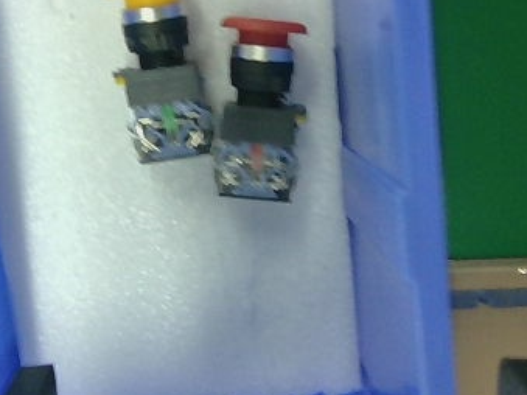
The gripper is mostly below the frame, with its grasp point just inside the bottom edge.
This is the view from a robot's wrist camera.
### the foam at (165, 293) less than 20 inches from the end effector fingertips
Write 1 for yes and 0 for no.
1

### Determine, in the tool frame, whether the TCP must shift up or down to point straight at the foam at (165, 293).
down

